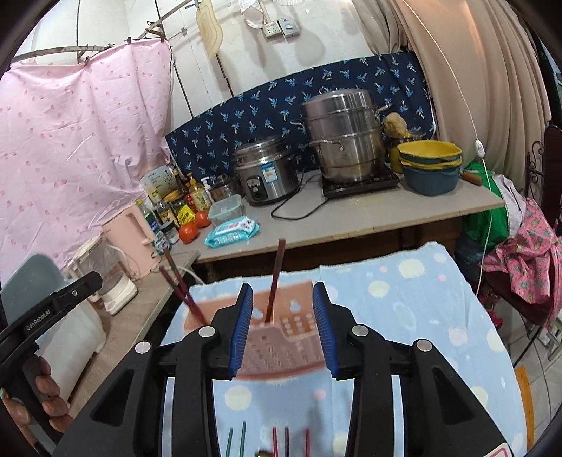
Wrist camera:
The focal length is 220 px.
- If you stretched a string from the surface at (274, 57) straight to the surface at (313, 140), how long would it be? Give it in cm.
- Roughly 65.1 cm in a straight line.
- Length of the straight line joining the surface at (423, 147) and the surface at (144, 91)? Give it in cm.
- Best guess: 138.4 cm.
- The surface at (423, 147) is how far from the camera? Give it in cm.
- It's about 65.0 cm away.
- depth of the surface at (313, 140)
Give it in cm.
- About 71.7 cm.
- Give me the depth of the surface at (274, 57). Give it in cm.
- It's 87.0 cm away.
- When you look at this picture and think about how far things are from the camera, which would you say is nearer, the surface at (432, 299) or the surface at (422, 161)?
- The surface at (432, 299) is the nearer one.
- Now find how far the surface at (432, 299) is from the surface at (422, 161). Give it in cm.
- Straight line: 41.7 cm.
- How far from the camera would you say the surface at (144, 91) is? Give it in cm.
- Roughly 81.9 cm from the viewpoint.
